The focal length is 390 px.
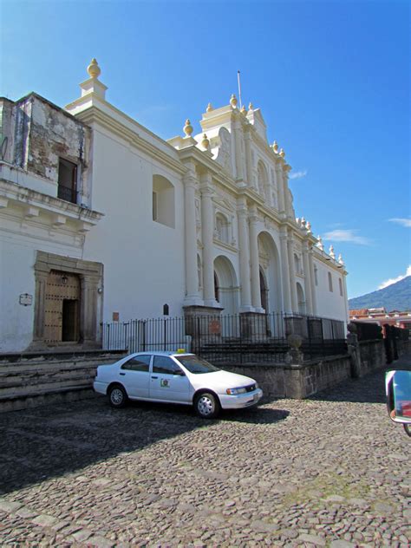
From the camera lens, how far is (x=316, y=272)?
131ft

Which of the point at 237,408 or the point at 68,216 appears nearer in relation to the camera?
the point at 237,408

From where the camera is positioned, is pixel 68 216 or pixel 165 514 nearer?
pixel 165 514

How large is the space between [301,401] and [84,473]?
248 inches

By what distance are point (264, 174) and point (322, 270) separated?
685 inches

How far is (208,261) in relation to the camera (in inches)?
754

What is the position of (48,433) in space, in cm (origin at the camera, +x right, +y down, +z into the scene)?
(-252, 257, 637)

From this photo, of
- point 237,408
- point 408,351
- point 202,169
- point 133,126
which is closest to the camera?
point 237,408

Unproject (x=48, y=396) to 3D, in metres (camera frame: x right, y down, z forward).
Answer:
(-3.47, 2.72, 8.76)

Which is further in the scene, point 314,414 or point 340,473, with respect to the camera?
point 314,414

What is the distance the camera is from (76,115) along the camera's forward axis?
45.9ft

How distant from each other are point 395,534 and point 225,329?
17.2m

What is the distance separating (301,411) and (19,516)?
609cm

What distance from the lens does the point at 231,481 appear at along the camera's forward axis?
14.2 feet

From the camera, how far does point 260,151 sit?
2792cm

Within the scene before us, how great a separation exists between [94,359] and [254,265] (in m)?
13.9

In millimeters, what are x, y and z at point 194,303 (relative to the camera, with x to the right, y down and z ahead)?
(-470, 1297, 17125)

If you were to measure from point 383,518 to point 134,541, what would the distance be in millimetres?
2147

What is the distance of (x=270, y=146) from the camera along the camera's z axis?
29000mm

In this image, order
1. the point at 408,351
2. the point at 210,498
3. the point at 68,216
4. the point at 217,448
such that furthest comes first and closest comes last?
the point at 408,351 > the point at 68,216 > the point at 217,448 > the point at 210,498

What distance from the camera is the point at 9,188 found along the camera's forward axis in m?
9.96

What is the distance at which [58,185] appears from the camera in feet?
41.4

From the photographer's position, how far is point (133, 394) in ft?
27.6
